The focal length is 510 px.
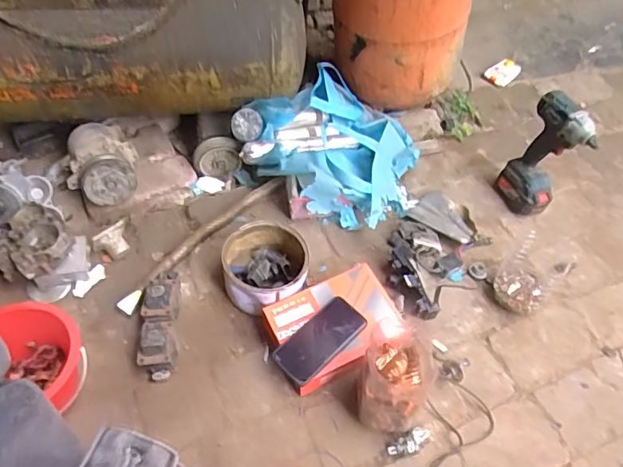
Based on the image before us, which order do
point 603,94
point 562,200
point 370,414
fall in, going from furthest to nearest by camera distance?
point 603,94 > point 562,200 > point 370,414

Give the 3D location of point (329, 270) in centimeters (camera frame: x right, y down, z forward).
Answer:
(3.6, 7.4, 100.6)

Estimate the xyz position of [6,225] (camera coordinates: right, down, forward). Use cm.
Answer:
(-54.0, -1.5, 89.9)

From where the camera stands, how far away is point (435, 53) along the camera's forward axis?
115.6cm

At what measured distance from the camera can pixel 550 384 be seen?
868 mm

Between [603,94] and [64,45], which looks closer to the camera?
[64,45]

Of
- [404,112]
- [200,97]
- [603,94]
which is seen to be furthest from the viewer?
[603,94]

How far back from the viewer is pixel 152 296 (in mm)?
871

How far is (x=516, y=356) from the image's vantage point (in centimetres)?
90.2

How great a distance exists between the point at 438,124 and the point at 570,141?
0.386 meters

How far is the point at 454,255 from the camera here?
987 millimetres

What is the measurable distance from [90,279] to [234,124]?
41.5 cm

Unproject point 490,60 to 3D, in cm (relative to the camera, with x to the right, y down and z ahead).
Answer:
(53.4, -51.6, 151.3)

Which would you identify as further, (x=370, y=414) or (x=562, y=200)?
(x=562, y=200)

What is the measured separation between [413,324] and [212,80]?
23.65 inches

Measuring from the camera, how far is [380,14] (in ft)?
3.637

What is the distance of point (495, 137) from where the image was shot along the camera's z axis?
128.8 cm

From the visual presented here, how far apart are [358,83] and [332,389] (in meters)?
0.756

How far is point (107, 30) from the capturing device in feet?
2.829

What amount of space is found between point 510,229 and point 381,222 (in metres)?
0.281

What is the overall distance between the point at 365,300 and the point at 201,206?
1.388 feet

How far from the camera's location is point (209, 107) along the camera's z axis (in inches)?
41.63

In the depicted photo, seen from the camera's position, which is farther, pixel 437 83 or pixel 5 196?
pixel 437 83
